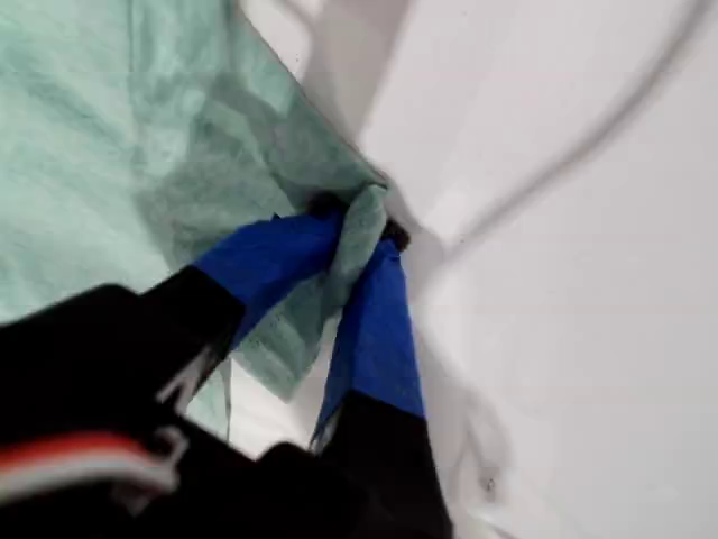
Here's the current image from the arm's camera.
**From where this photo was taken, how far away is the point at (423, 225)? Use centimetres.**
17.2 cm

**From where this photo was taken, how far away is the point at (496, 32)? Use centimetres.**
13.9 cm

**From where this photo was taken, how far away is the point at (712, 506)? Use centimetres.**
18.8 cm

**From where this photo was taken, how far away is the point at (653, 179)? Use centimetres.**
14.4 cm

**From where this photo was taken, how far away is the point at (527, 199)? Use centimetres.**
15.7 cm

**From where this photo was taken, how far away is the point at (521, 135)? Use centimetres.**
14.9 cm

